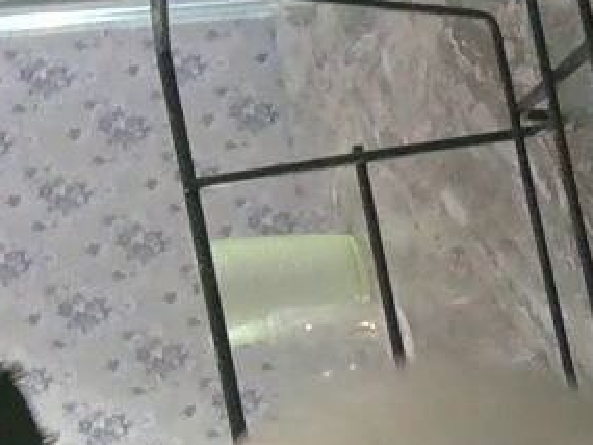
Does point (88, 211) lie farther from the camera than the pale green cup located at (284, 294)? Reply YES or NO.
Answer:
YES.
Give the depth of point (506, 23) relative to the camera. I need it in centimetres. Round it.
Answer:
The camera is 29 centimetres from point (506, 23).
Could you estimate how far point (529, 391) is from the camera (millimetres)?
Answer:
Roughly 112 millimetres from the viewpoint.
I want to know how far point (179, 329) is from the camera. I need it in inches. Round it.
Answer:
Estimated at 33 inches.
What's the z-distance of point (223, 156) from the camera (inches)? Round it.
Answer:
Depth: 34 inches.
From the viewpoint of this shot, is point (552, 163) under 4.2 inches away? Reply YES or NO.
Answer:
NO.
